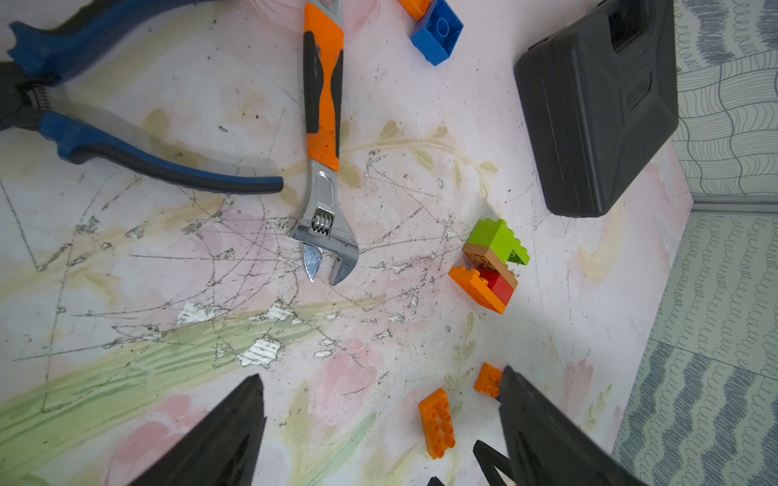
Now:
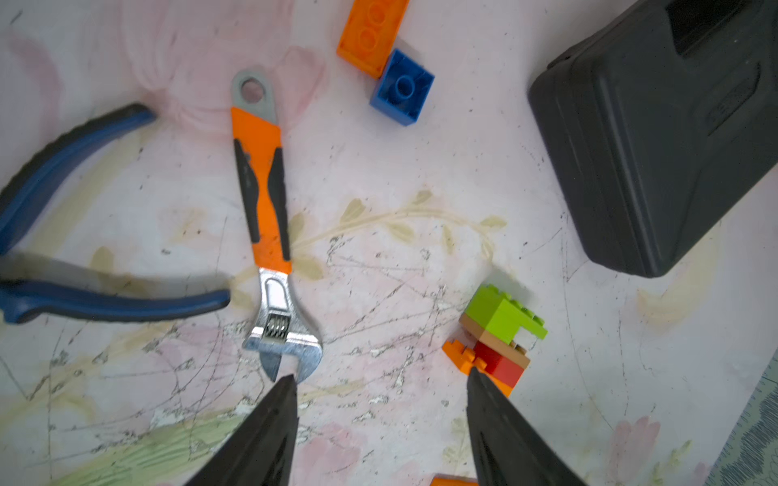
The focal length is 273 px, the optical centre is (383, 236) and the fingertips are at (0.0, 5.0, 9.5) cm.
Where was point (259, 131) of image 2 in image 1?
[329, 30]
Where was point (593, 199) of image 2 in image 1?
[559, 152]
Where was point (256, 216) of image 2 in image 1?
[318, 106]
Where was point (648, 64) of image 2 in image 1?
[599, 48]
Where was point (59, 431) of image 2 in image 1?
[70, 316]
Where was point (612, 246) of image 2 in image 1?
[571, 191]
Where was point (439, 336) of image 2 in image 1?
[447, 262]
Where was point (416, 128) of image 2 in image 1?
[440, 72]
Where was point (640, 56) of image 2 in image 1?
[595, 41]
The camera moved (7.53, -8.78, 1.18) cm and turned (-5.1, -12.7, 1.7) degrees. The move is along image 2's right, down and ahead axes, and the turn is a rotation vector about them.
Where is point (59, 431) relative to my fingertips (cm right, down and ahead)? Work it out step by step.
In image 1: (70, 316)
Lens distortion: small
With the camera's turn undone = (70, 316) rotated by (5.1, 12.7, -1.7) degrees = (189, 285)
Parallax in y = 285 − 431 = -146 px
Pixels from centre = 285 − 236 = 49 px
Depth = (focal length × move down − pixels from centre × move ahead) ÷ parallax = (273 × (-8.78) − 49 × 1.18) ÷ (-146) = (-2396.94 − 57.82) ÷ (-146) = -2454.76 ÷ (-146) = 16.8 cm
Right of the camera ≈ -20.0 cm
Down from the camera ≈ 11.3 cm
Offset = (right, down, depth) − fingertips = (-20.0, 11.3, 16.8) − (0.0, 5.0, 9.5) = (-20.0, 6.3, 7.3) cm
If I closed now, would that point be between the fingertips? no
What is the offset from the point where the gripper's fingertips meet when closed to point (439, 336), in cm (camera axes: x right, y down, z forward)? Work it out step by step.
In image 1: (447, 262)
Lens distortion: small
With the camera's turn undone = (447, 262) rotated by (5.1, 12.7, -1.7) degrees = (516, 236)
Parallax in y = 236 − 336 = -100 px
Pixels from centre = 236 − 236 = 0 px
Depth = (focal length × move down − pixels from centre × move ahead) ÷ parallax = (273 × (-8.78) − 0 × 1.18) ÷ (-100) = (-2396.94 − 0) ÷ (-100) = -2396.94 ÷ (-100) = 24.0 cm
Right of the camera ≈ 4.9 cm
Down from the camera ≈ 8.2 cm
Offset = (right, down, depth) − fingertips = (4.9, 8.2, 24.0) − (0.0, 5.0, 9.5) = (4.9, 3.2, 14.5) cm
If I closed now, would that point be between the fingertips? no
